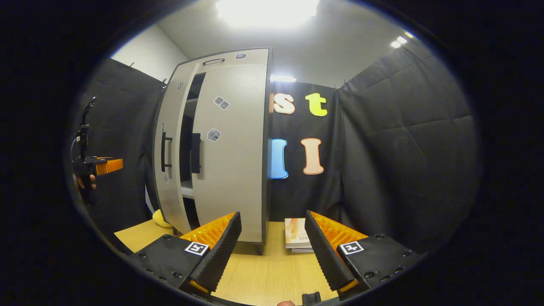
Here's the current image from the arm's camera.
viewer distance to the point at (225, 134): 44.2 cm
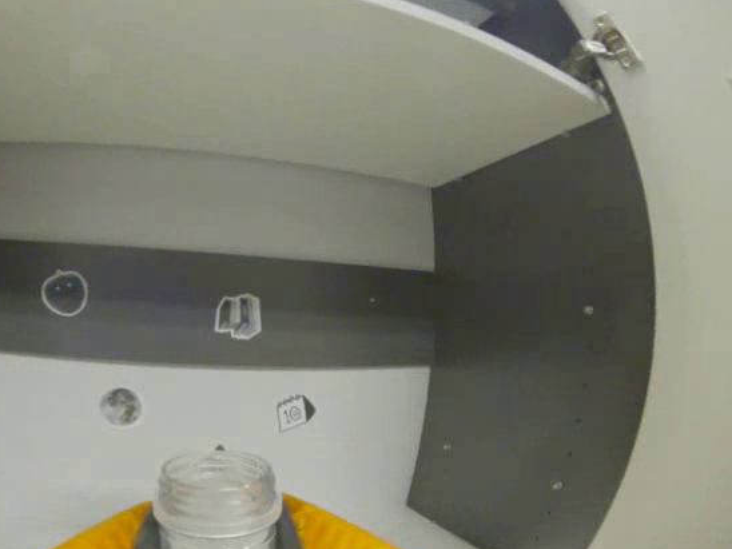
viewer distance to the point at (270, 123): 35.1 cm
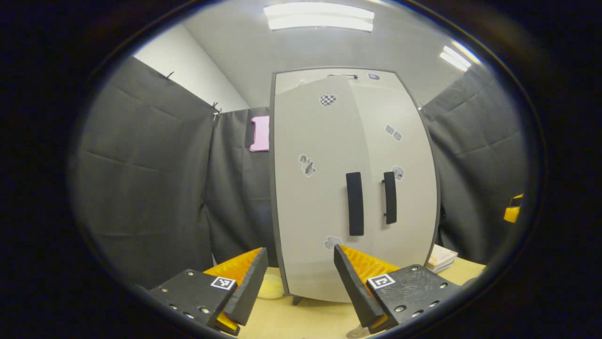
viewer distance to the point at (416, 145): 36.6 cm
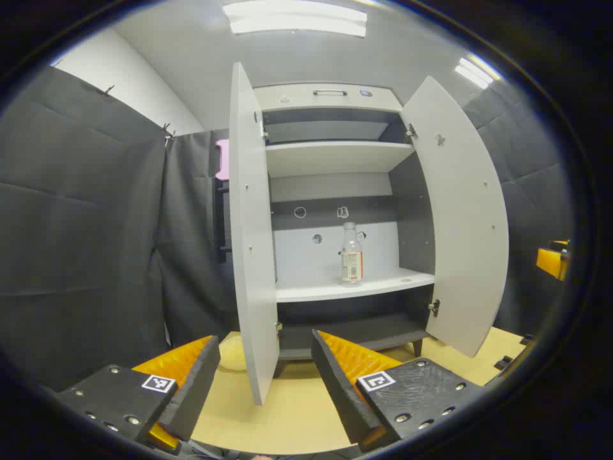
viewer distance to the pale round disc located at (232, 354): 53.9 cm
